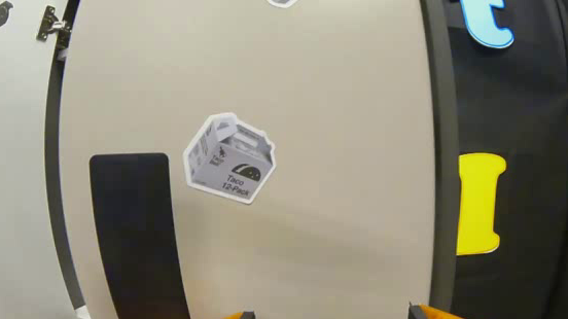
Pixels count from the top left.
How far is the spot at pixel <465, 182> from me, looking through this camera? Somewhere near 82.4 centimetres.
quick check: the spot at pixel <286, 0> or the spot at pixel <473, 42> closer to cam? The nearer one is the spot at pixel <286, 0>.
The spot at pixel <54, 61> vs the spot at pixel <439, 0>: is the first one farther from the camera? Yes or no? yes
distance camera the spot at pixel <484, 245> Around 80.7 centimetres.
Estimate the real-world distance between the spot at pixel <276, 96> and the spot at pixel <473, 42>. Straight line: 87.1 centimetres.
